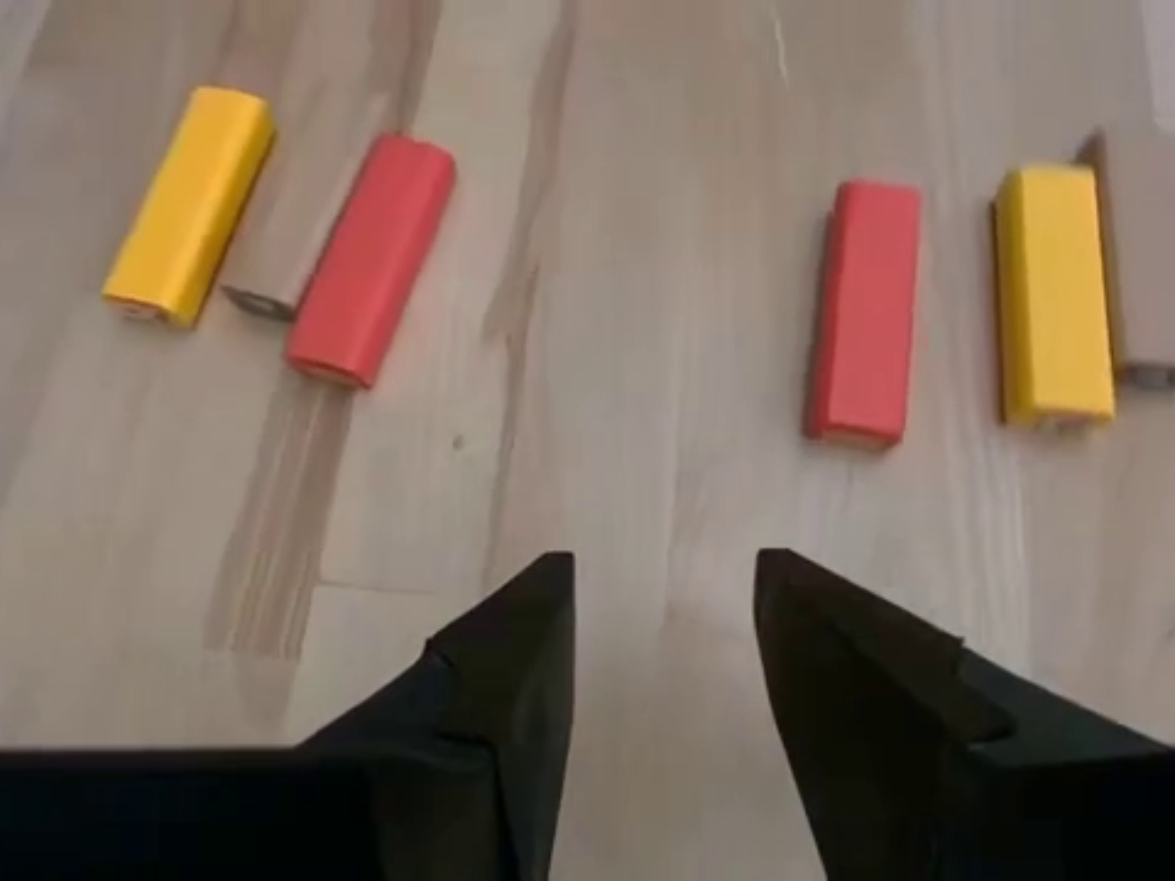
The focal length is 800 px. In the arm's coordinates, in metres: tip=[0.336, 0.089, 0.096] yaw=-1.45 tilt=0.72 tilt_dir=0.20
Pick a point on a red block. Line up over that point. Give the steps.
Red block: at (385, 231)
Spot straight below the gripper: (662, 656)
Gap right in the image ~ -0.076 m
Gap up in the image ~ 0.115 m
Image right, in the arm's axes = (cos(yaw), sin(yaw)) = (cos(-1.45), sin(-1.45)) = (0.121, -0.993)
Image up, in the arm's axes = (-sin(yaw), cos(yaw)) = (0.993, 0.121)
Move = gap right * image right + gap up * image up = -0.076 * (0.121, -0.993) + 0.115 * (0.993, 0.121) = (0.105, 0.089) m
Target = tip + move = (0.336, 0.089) + (0.105, 0.089) = (0.441, 0.178) m
Length of the move = sqrt(0.105**2 + 0.089**2) = 0.138 m
Already lined up (within 0.02 m)? 0.138 >= 0.02, so no
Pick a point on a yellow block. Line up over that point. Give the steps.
Yellow block: at (175, 245)
Spot straight below the gripper: (662, 656)
Gap right in the image ~ -0.138 m
Gap up in the image ~ 0.113 m
Image right, in the arm's axes = (cos(yaw), sin(yaw)) = (cos(-1.45), sin(-1.45)) = (0.121, -0.993)
Image up, in the arm's axes = (-sin(yaw), cos(yaw)) = (0.993, 0.121)
Move = gap right * image right + gap up * image up = -0.138 * (0.121, -0.993) + 0.113 * (0.993, 0.121) = (0.096, 0.151) m
Target = tip + move = (0.336, 0.089) + (0.096, 0.151) = (0.432, 0.240) m
Length of the move = sqrt(0.096**2 + 0.151**2) = 0.179 m
Already lined up (within 0.02 m)? 0.179 >= 0.02, so no
